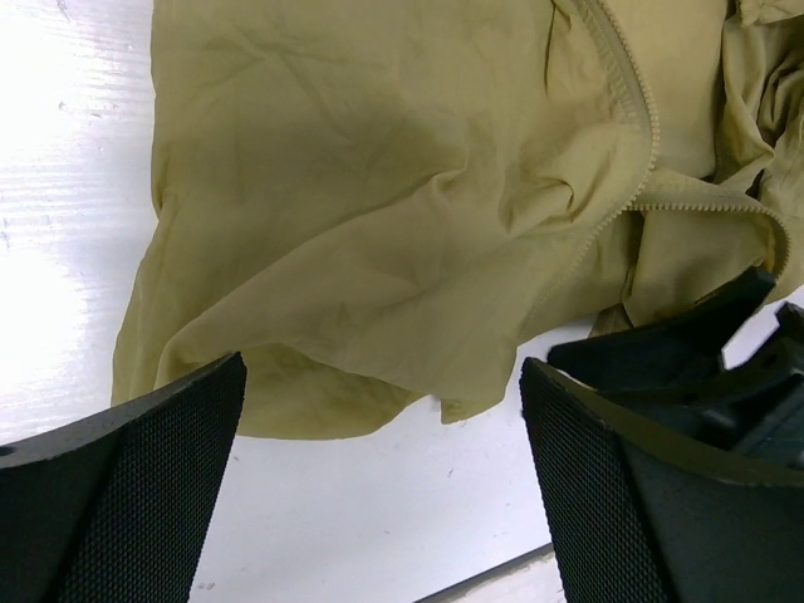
Considering only straight-line distance, is the zipper track at (647, 126) within 300 millimetres of the gripper's fingertips? Return a boolean.

true

Which direction, right or left, gets the cloth hem at (390, 371) over to the zipper track at (647, 126)?

right

Which vertical direction in the frame gets the cloth hem at (390, 371) over to the zipper track at (647, 126)?

up

